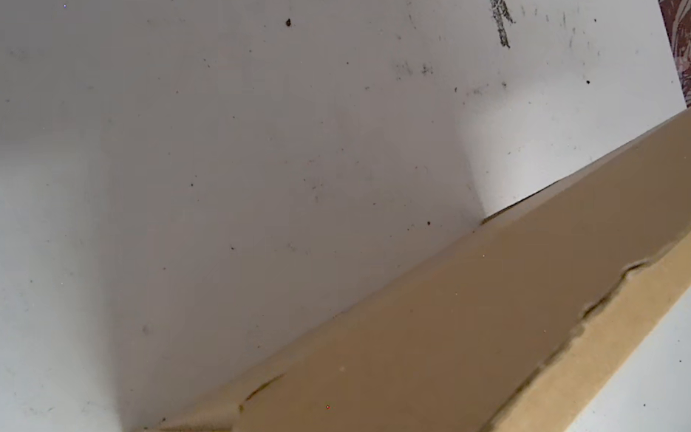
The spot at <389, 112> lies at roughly three hundred fifty-two millimetres from the camera.
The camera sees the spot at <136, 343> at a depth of two hundred thirty-four millimetres.
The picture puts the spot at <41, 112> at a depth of two hundred thirty-four millimetres.
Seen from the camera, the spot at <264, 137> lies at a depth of two hundred ninety-five millimetres.
